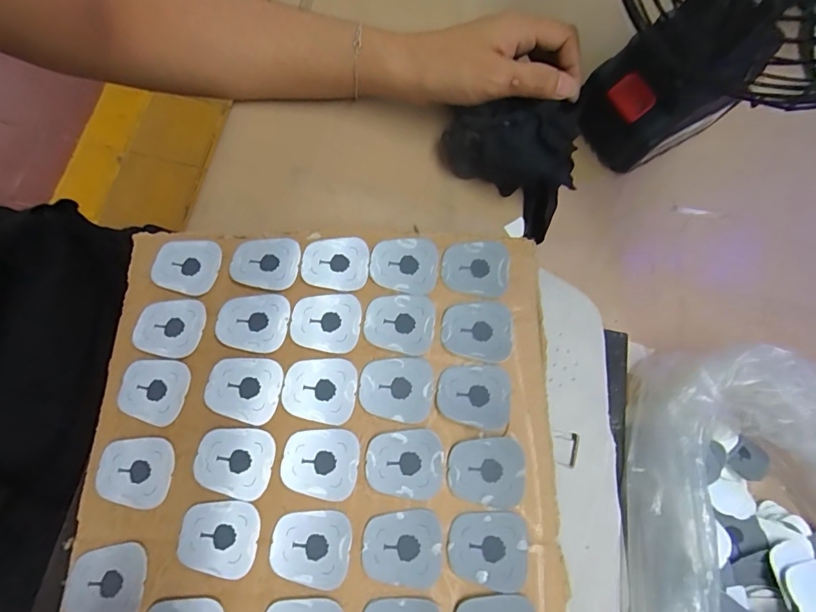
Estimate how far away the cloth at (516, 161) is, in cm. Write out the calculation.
Endpoints: (537, 99), (537, 244)
Real size ~ 10.4 cm
Size in pixels = 244 - 99 = 145 px
Focal length ~ 420 px
Depth = focal length * real size / size in pixels = 420 * 10.4 / 145 = 30.1 cm
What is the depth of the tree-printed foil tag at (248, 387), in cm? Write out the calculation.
Endpoints: (204, 392), (280, 391)
Real size ~ 4.1 cm
Size in pixels = sqrt((280 - 204)**2 + (392 - 391)**2) = 76 px
Depth = focal length * real size / size in pixels = 420 * 4.1 / 76 = 22.7 cm
